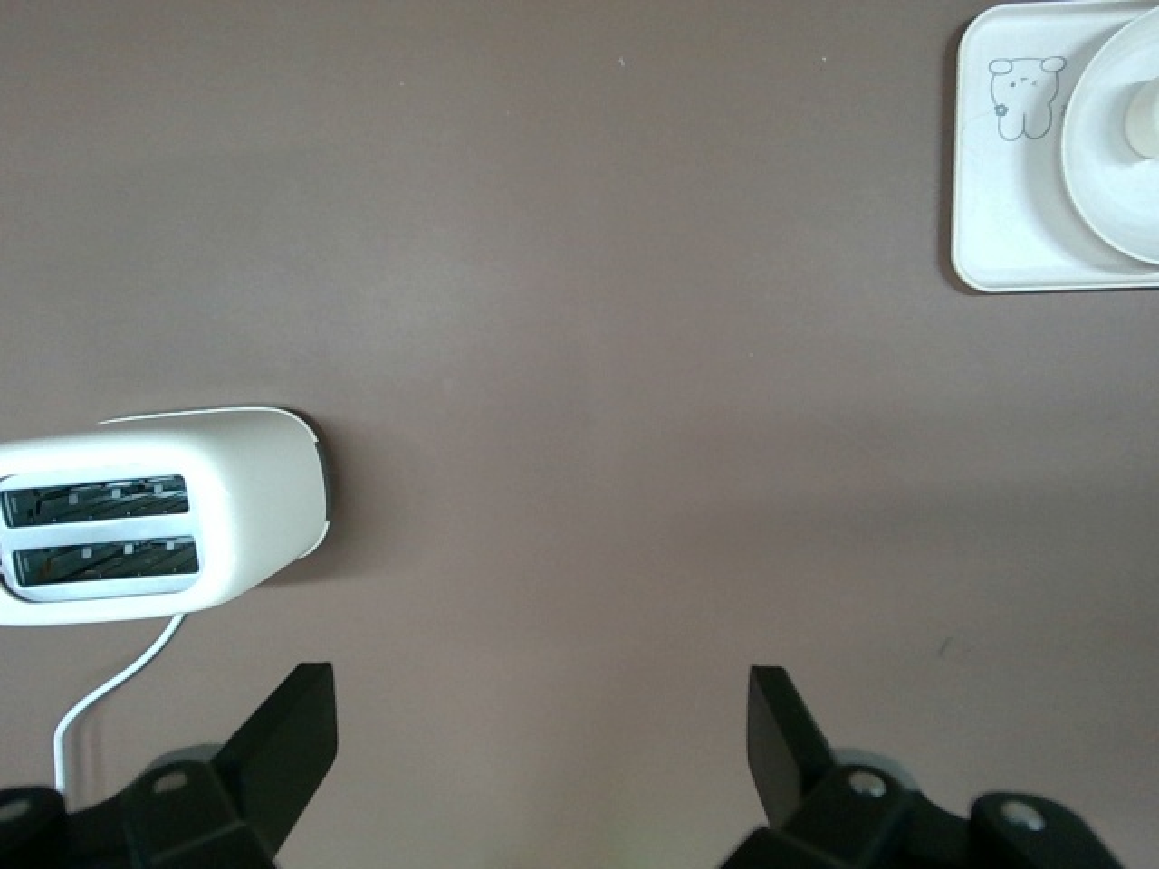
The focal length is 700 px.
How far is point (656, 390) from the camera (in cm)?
60.1
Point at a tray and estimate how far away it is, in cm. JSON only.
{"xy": [1020, 239], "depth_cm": 57.2}
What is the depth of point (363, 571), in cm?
63.1
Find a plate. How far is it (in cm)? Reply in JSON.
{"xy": [1112, 181], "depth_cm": 56.4}
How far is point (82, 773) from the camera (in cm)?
66.5
